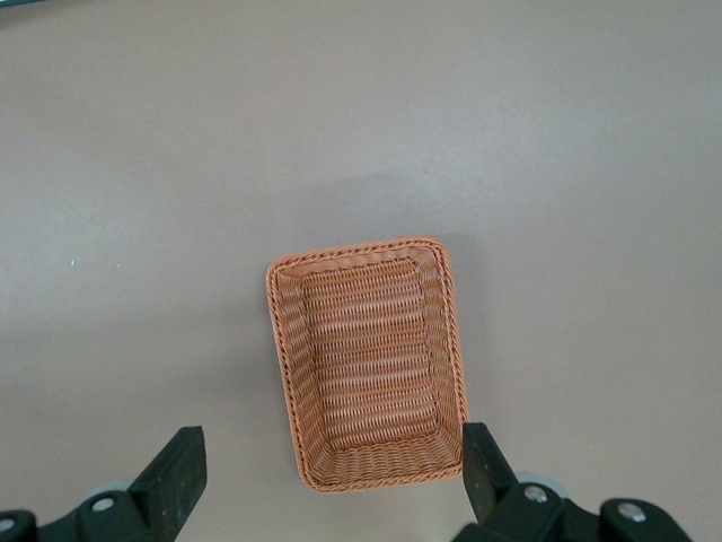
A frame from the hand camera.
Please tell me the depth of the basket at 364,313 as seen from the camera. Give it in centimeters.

About 63.1 cm from the camera.

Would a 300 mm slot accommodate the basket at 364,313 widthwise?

Yes

